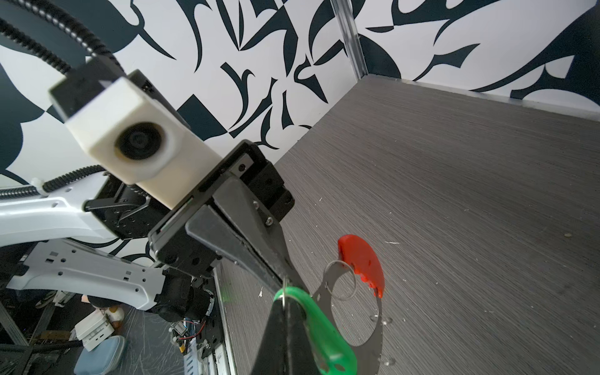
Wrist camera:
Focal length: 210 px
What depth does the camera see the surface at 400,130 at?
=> The camera's distance to the surface at 400,130 comes out to 49.8 cm.
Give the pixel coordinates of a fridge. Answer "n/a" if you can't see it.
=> n/a
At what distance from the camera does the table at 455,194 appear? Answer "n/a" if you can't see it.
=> The table at 455,194 is at a depth of 36.3 cm.
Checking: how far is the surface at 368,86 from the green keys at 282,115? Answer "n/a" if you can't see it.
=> n/a
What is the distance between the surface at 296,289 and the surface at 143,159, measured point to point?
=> Measured point to point, the surface at 296,289 and the surface at 143,159 are 9.4 cm apart.
